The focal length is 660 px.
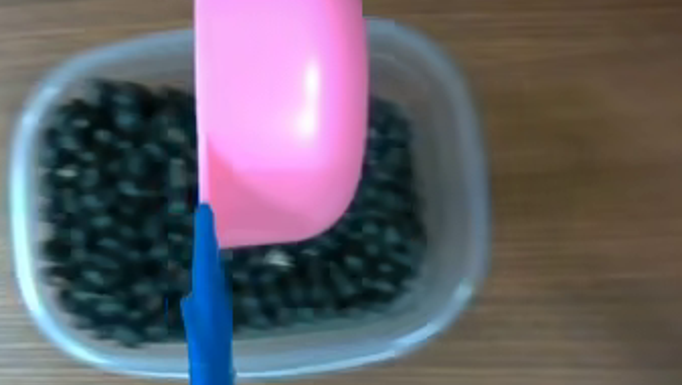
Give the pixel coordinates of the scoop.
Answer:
[282,71]

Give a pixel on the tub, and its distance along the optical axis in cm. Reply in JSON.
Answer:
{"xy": [452, 274], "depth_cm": 22.6}

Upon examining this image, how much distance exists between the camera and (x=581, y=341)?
29.4 cm

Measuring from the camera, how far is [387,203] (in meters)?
0.262

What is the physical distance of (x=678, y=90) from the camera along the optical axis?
1.033 ft

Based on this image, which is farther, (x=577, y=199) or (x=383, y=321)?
(x=577, y=199)

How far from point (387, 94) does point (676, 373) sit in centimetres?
17.0

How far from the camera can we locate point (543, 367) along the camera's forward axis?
0.291 metres

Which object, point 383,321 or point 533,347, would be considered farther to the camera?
point 533,347

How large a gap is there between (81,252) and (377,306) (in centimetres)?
11.1

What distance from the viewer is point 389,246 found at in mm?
259

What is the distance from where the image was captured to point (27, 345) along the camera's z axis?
27.6 centimetres

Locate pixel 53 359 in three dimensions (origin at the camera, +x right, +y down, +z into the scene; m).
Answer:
(-0.130, 0.075, 0.276)

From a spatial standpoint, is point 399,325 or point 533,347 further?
point 533,347

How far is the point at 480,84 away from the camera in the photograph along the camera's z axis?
0.309 m

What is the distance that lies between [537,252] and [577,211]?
25 mm

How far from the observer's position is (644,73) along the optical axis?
0.315 metres

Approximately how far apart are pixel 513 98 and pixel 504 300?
0.291 feet

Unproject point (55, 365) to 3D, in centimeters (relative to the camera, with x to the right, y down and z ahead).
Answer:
(-12.9, 7.8, 27.6)
